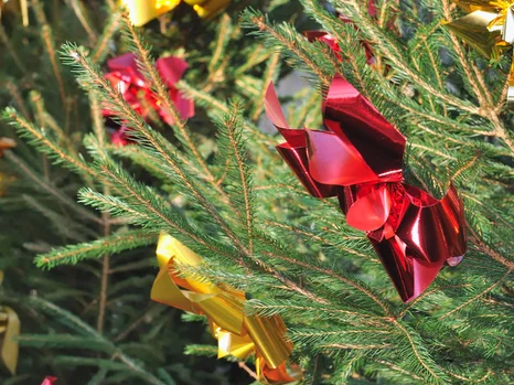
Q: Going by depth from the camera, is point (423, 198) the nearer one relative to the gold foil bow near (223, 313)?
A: Yep
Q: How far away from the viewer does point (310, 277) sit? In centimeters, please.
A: The depth is 86.2 centimeters.
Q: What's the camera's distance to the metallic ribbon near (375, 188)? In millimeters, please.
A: I'd estimate 803 millimeters.
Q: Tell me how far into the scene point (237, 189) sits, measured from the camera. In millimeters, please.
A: The depth is 819 millimeters.
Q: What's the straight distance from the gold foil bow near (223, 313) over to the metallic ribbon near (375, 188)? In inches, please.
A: Around 8.0 inches, point to point.
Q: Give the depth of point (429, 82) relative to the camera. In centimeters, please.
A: I'd estimate 92.7 centimeters.
